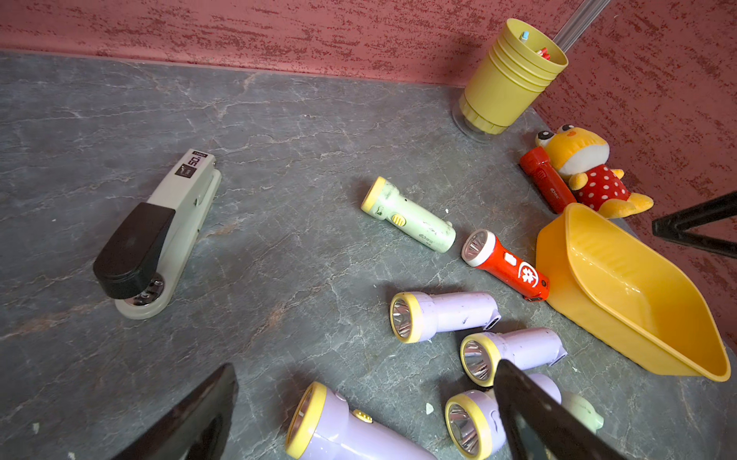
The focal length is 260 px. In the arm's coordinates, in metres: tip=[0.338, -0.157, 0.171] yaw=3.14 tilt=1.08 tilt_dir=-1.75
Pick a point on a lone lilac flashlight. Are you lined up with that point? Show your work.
Lone lilac flashlight: at (331, 426)
Where the gripper would land if it went straight down: (314, 392)
Gap right in the image ≈ 0.013 m
Gap up in the image ≈ -0.019 m
Image right, in the arm's axes = (cos(yaw), sin(yaw)) = (cos(3.14), sin(3.14)) = (-1.000, 0.002)
Image up, in the arm's axes = (-sin(yaw), cos(yaw)) = (-0.002, -1.000)
Move = gap right * image right + gap up * image up = 0.013 * (-1.000, 0.002) + (-0.019) * (-0.002, -1.000) = (-0.013, 0.019) m
New position = tip + move = (0.338, -0.157) + (-0.013, 0.019) = (0.325, -0.138) m
Distance to move = sqrt((-0.013)^2 + 0.019^2) = 0.023 m
Lined up (within 0.02 m)? 0.023 >= 0.02, so no
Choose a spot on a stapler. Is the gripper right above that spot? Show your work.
Stapler: at (159, 230)
Where the gripper would land if it went straight down: (314, 392)
Gap right in the image ≈ -0.129 m
Gap up in the image ≈ 0.097 m
Image right, in the arm's axes = (cos(yaw), sin(yaw)) = (cos(3.14), sin(3.14)) = (-1.000, 0.002)
Image up, in the arm's axes = (-sin(yaw), cos(yaw)) = (-0.002, -1.000)
Move = gap right * image right + gap up * image up = -0.129 * (-1.000, 0.002) + 0.097 * (-0.002, -1.000) = (0.129, -0.097) m
New position = tip + move = (0.338, -0.157) + (0.129, -0.097) = (0.467, -0.254) m
Distance to move = sqrt(0.129^2 + (-0.097)^2) = 0.161 m
Lined up (within 0.02 m)? 0.161 >= 0.02, so no
